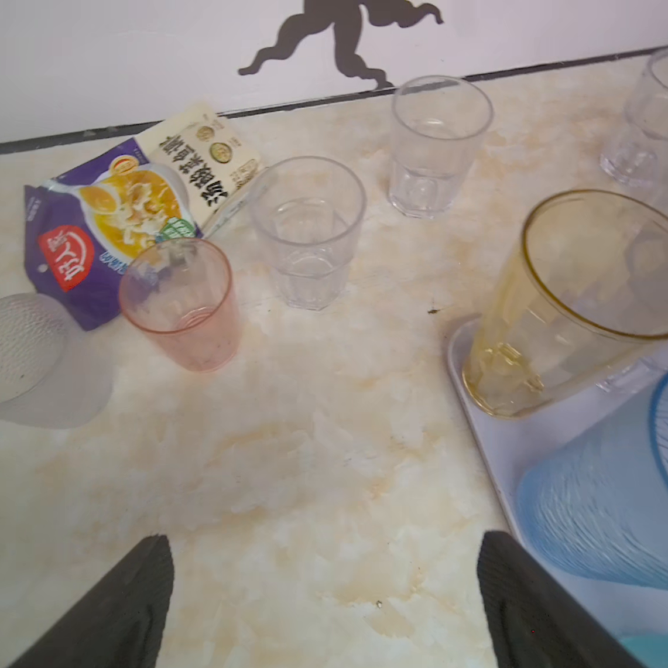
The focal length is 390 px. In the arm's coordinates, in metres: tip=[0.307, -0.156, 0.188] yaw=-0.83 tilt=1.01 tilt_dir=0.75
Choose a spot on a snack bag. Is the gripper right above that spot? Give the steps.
Snack bag: pixel (157, 188)
Spot straight below the gripper: (325, 578)
Offset right in the image ~ -0.156 m
Offset up in the image ~ 0.305 m
Image right, in the arm's axes = (cos(yaw), sin(yaw)) = (cos(-0.83), sin(-0.83)) = (0.675, -0.738)
Image up, in the arm's axes = (-sin(yaw), cos(yaw)) = (0.738, 0.675)
Move = offset right * image right + offset up * image up = -0.156 * (0.675, -0.738) + 0.305 * (0.738, 0.675) = (0.120, 0.321) m
Target = tip + move = (0.307, -0.156) + (0.120, 0.321) = (0.427, 0.165) m
Length of the move = sqrt(0.120**2 + 0.321**2) = 0.343 m
Lined up (within 0.02 m)? 0.343 >= 0.02, so no
